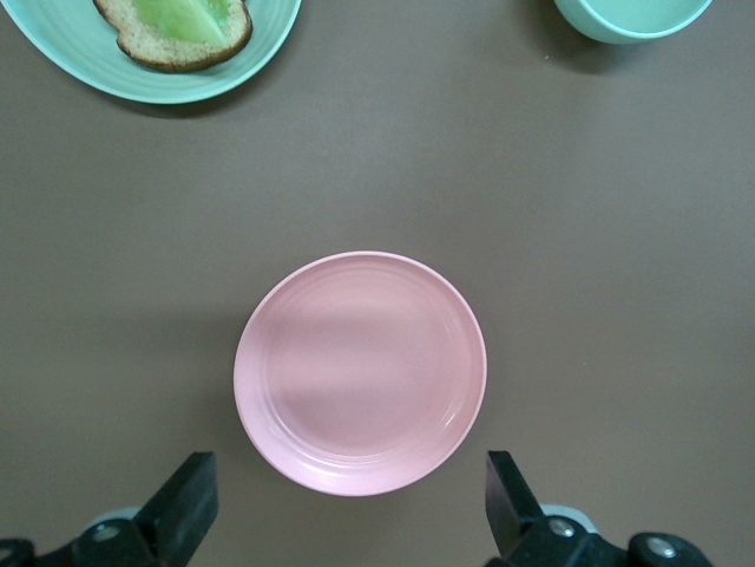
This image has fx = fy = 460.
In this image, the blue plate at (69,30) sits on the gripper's left.
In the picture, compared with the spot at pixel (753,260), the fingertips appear lower.
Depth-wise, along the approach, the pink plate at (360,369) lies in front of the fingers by 21 cm.
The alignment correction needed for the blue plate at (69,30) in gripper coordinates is 20 cm left and 22 cm up.
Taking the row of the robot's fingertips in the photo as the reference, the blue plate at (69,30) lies above it.
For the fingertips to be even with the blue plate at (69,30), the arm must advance 16 cm.
